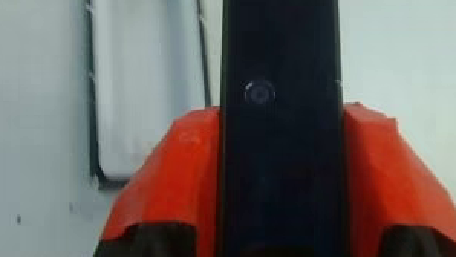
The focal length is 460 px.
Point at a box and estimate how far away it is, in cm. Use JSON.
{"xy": [144, 60], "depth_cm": 20.8}
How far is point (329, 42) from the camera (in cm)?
11.1
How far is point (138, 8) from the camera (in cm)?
21.2
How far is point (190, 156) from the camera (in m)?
0.093
